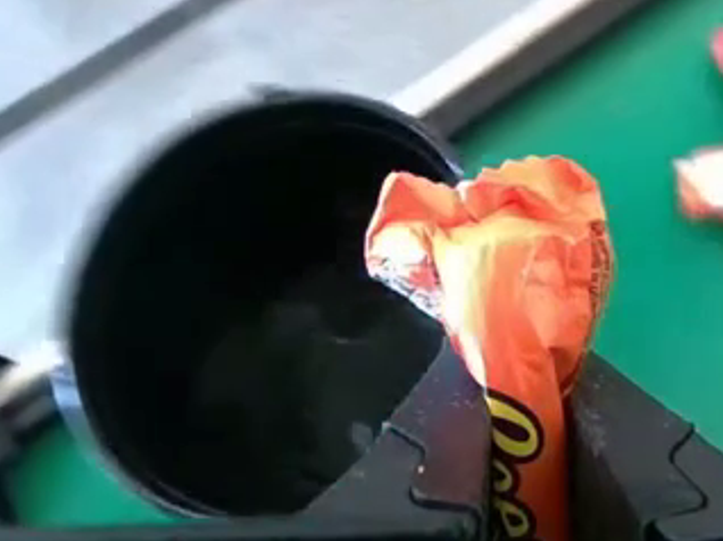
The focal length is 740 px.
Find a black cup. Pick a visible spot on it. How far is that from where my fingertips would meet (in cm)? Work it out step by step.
Where the fingertips would meet: at (520, 372), depth ≈ 11.0 cm
Black cup: at (251, 358), depth ≈ 34.1 cm
Forward = object depth - fingertip depth = 34.1 - 11.0 = 23.1 cm
Right of the fingertips ≈ -10.3 cm
Down from the fingertips ≈ 3.4 cm
Total distance = sqrt(forward^2 + right^2 + down^2) = sqrt(23.1^2 + (-10.3)^2 + 3.4^2) = 25.5 cm
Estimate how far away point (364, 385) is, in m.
0.328
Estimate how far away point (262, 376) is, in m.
0.338
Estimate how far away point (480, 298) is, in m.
0.086
